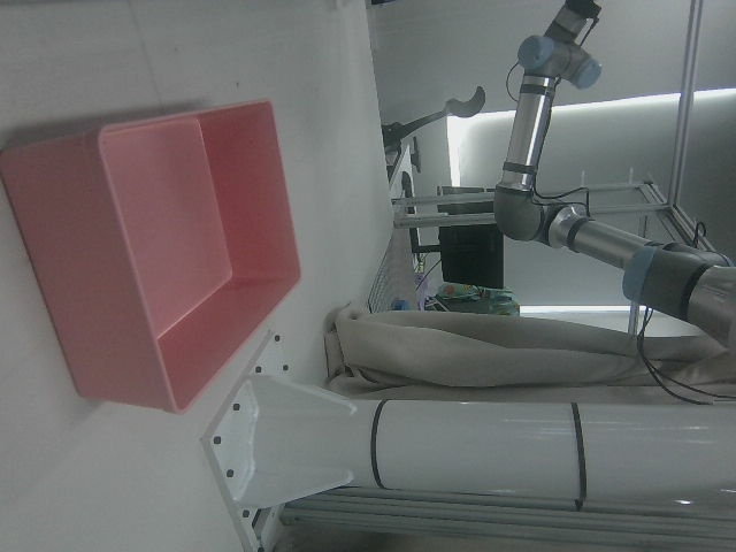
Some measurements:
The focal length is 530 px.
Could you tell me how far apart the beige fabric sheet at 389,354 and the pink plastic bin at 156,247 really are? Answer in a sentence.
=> The distance from the beige fabric sheet at 389,354 to the pink plastic bin at 156,247 is 601 mm.
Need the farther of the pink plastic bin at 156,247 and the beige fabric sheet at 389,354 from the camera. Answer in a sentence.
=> Of the pair the pink plastic bin at 156,247 and the beige fabric sheet at 389,354, the one farther out is the beige fabric sheet.
